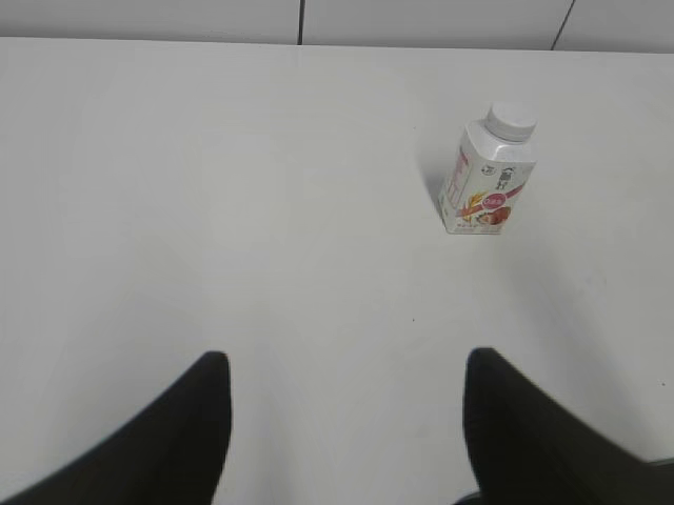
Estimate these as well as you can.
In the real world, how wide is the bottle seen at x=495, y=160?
5.9 cm.
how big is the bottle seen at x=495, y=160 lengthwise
12.3 cm.
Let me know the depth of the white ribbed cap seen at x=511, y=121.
40.5 cm.
